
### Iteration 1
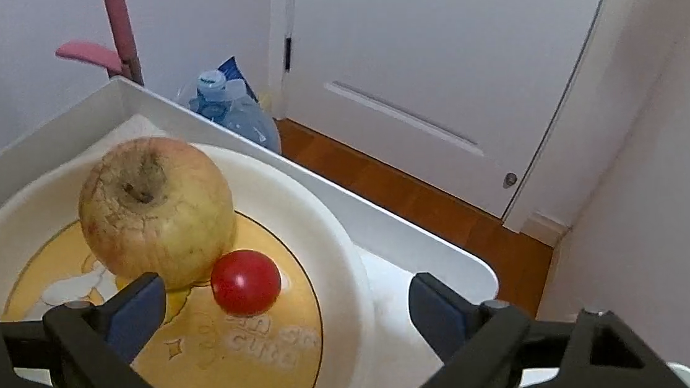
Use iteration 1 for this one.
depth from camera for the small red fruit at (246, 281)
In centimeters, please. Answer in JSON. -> {"answer_cm": 20.6}

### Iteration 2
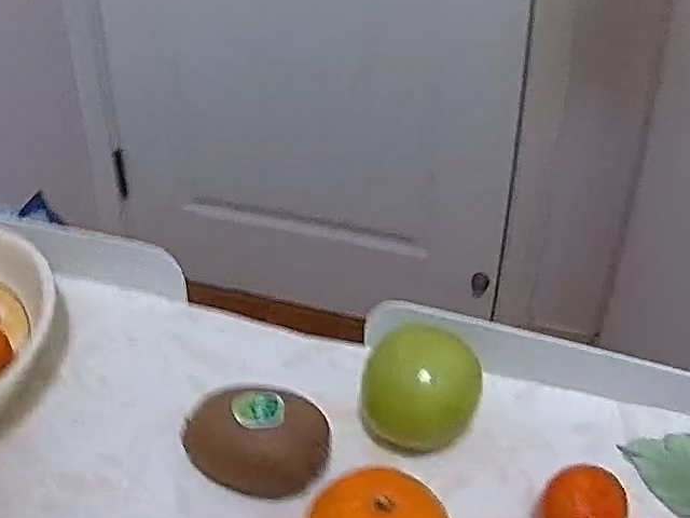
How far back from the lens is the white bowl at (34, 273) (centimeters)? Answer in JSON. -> {"answer_cm": 43.6}
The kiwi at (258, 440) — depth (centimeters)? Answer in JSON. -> {"answer_cm": 33.8}

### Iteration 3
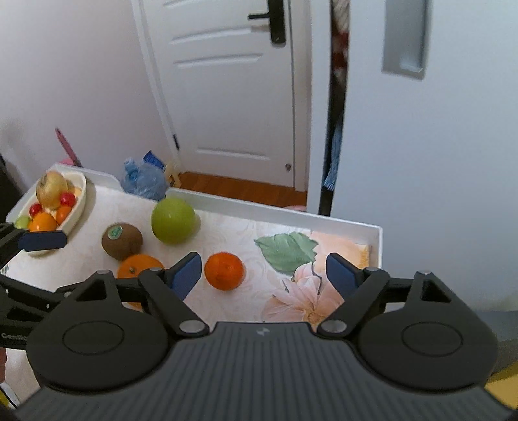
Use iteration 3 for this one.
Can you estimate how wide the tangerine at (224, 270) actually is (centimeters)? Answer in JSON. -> {"answer_cm": 4.1}
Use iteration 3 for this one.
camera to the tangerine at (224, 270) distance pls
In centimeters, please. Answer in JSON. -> {"answer_cm": 22.5}
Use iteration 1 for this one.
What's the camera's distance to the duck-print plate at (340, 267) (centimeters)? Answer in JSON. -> {"answer_cm": 21.5}
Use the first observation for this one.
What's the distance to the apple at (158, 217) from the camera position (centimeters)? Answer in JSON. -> {"answer_cm": 19.0}
